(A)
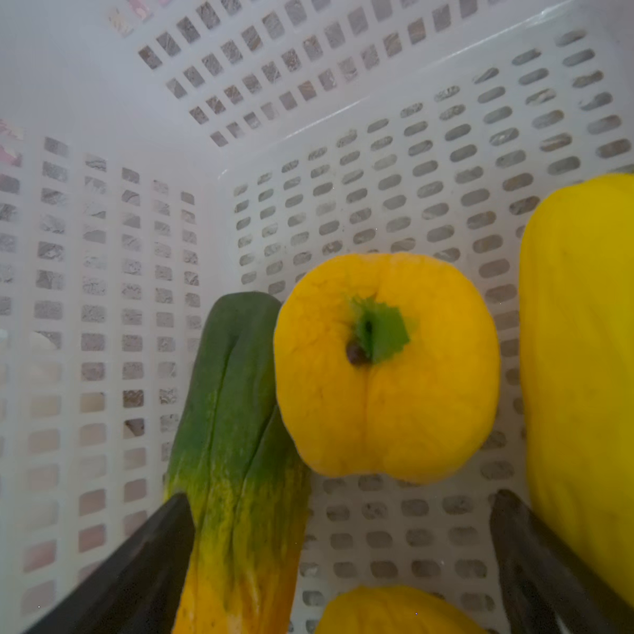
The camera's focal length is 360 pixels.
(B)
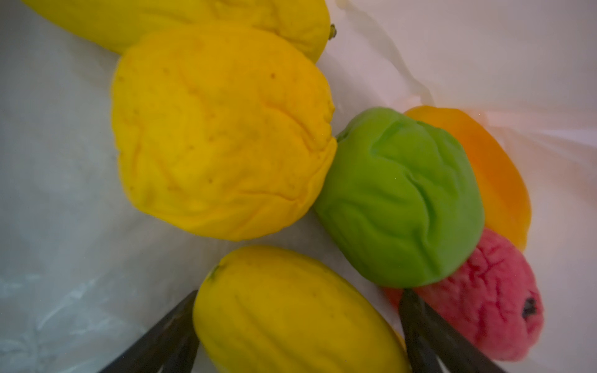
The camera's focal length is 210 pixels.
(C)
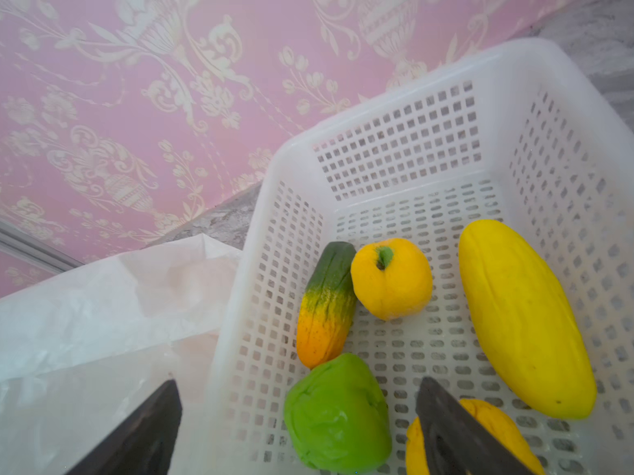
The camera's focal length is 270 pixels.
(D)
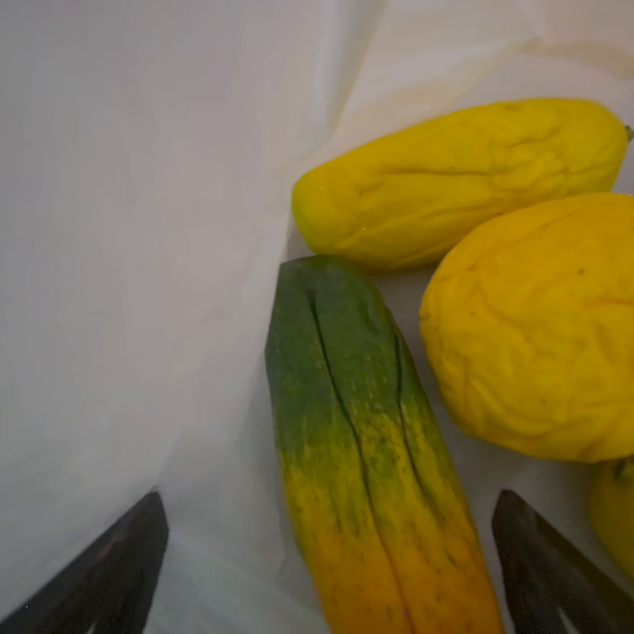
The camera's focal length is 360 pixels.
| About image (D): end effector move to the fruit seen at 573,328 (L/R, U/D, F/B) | right: 2in, then up: 2in, then forward: 0in |
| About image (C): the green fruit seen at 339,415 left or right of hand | right |
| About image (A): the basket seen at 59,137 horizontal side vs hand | left |
